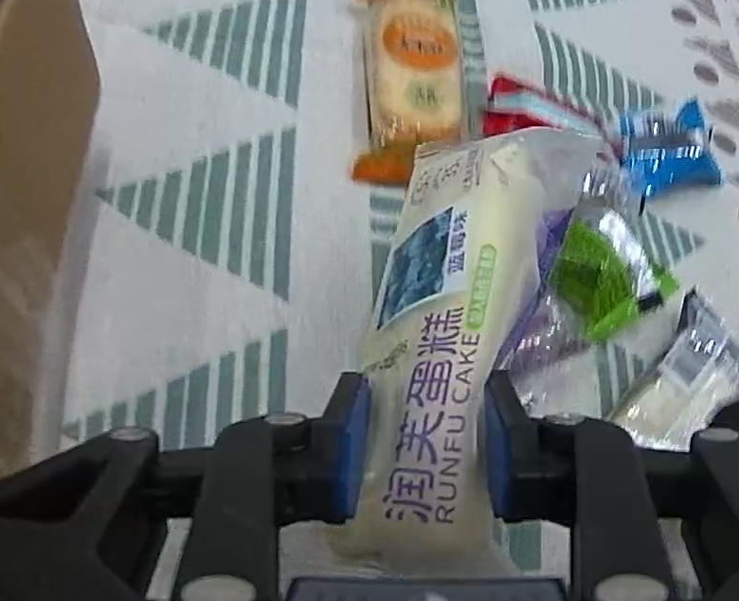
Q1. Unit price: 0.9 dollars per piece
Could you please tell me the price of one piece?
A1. 0.9 dollars

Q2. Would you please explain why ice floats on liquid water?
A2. Ice floats because it is less dense than liquid water.

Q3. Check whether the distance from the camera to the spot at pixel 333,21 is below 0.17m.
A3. no

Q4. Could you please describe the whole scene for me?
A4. A black gripper with blue pads is holding a packaged snack above a pale cloth patterned with striped green triangles. Several other small wrapped items in colors such as orange, red, blue and green lie nearby. A brown, cardboard-like object is at the left edge.

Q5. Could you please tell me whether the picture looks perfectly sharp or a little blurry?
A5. A little blurry

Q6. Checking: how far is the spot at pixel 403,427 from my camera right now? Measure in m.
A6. 0.131m

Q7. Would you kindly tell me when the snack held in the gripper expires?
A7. I can't tell its expiry date from this photo.

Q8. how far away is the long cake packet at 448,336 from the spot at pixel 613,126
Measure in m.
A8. 0.221m

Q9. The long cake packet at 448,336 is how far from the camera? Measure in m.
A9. 0.133m

